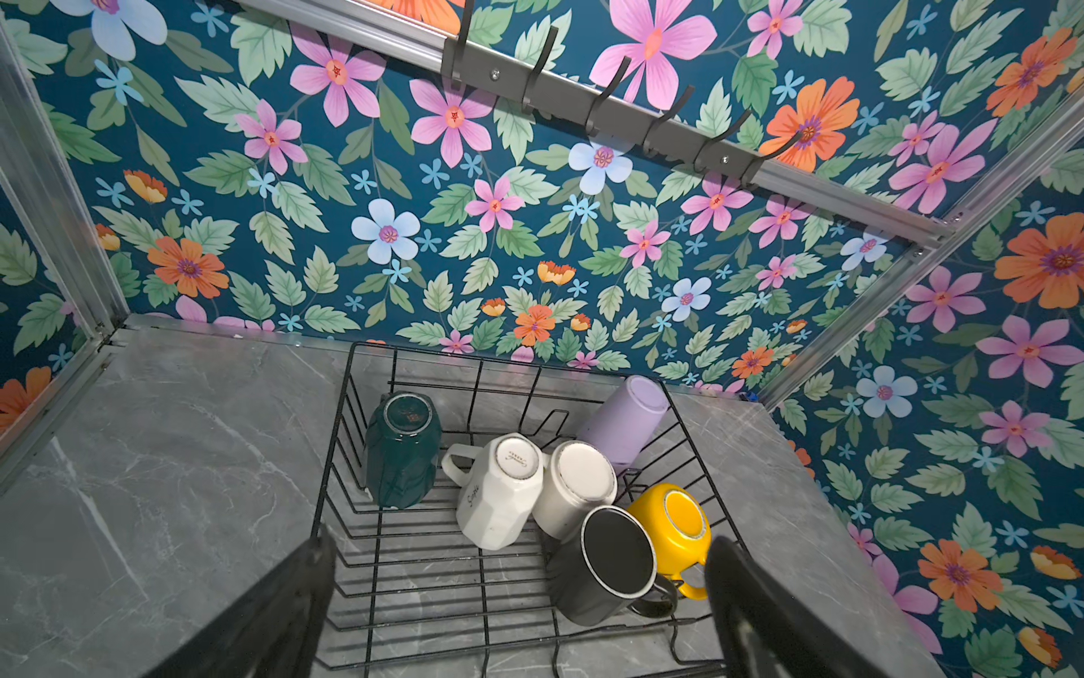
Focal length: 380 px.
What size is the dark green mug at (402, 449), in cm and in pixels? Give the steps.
True span ≈ 12.4 cm
Opposite edges: (398, 508), (407, 392)
Apparent span = sqrt((407 - 398)^2 + (508 - 392)^2) = 116 px
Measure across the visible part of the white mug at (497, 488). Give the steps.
True span ≈ 11.2 cm
Opposite edges: (488, 442), (508, 544)
Apparent span = sqrt((508 - 488)^2 + (544 - 442)^2) = 104 px
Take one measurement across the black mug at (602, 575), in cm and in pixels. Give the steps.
True span ≈ 11.9 cm
Opposite edges: (552, 603), (653, 549)
Apparent span = sqrt((653 - 552)^2 + (603 - 549)^2) = 115 px
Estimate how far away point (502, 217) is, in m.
0.523
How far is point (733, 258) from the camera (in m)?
0.622
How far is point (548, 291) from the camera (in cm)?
61.3
